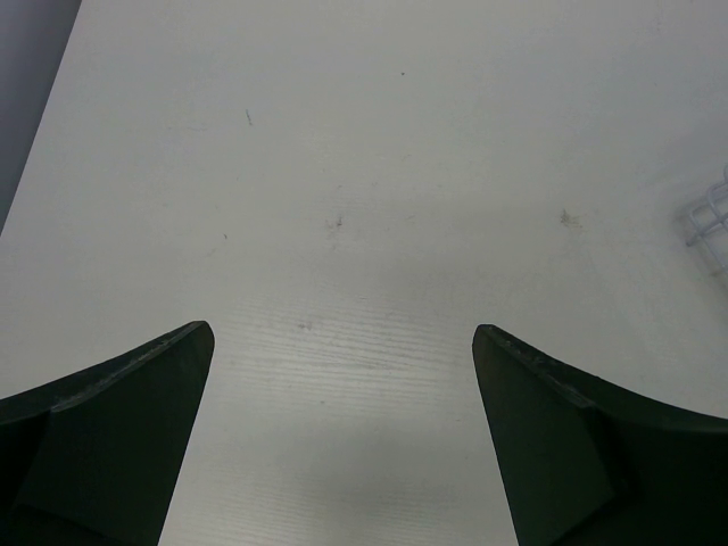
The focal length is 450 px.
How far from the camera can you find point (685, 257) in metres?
0.358

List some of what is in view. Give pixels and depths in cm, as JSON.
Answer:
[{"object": "rack", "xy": [711, 222], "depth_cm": 36.4}]

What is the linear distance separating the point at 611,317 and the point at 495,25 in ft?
0.960

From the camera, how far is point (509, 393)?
4.61 inches

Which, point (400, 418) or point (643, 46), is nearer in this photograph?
point (400, 418)

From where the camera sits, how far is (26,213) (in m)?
0.379

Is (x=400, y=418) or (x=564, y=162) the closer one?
(x=400, y=418)

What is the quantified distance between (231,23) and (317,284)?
0.917ft

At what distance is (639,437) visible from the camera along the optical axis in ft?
0.206

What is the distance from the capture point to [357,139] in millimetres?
392

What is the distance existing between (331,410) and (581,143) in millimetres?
311

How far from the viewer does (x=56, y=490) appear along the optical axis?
0.074 m

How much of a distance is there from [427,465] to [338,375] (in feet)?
0.299

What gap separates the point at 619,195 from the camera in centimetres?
37.4

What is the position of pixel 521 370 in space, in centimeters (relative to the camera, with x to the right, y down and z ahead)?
(3.9, 2.2, 10.7)

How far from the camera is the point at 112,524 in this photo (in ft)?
0.296

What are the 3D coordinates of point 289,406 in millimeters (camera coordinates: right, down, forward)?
(-52, 95, 333)

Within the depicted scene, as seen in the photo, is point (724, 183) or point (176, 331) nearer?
point (176, 331)
